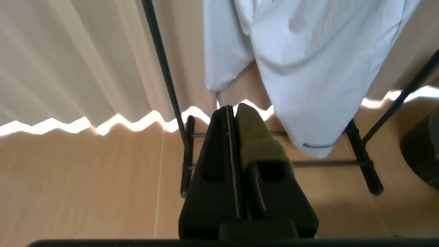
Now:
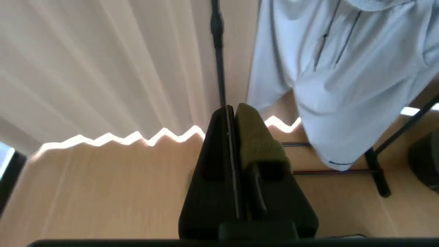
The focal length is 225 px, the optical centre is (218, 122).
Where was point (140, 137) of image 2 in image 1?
[88, 124]
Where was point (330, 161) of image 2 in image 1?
[304, 144]
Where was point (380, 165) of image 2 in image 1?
[369, 156]
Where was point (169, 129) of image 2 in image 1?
[122, 115]
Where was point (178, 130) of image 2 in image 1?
[131, 115]
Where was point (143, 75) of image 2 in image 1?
[67, 29]
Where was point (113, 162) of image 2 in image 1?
[52, 154]
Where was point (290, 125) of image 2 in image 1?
[264, 109]
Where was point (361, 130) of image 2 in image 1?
[339, 82]
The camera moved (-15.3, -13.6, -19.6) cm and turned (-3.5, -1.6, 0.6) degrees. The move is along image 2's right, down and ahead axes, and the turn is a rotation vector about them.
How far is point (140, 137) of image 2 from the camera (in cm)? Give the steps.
Same point in image 1: (88, 124)
Lens distortion: small
With the camera's turn undone = (88, 124) rotated by (3.5, 1.6, -0.6) degrees = (96, 112)
Disparity in x = 96 - 140 = -44 px
Pixels from centre = 96 - 218 = -122 px
Depth = (focal length * move right - pixels from centre * move ahead) / disparity = (225 * (-15.3) - (-122) * (-19.6)) / (-44) = (-3442.5 - 2391.2) / (-44) = -5833.7 / (-44) = 132.6 cm
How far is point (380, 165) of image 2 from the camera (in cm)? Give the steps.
Same point in image 1: (369, 156)
Lens distortion: small
With the camera's turn undone = (369, 156) rotated by (3.5, 1.6, -0.6) degrees = (377, 141)
Disparity in y = 141 - 165 = -24 px
Pixels from centre = 141 - 122 = 19 px
Depth = (focal length * move down - pixels from centre * move ahead) / disparity = (225 * (-13.6) - 19 * (-19.6)) / (-24) = (-3060 - (-372.4)) / (-24) = -2687.6 / (-24) = 112.0 cm
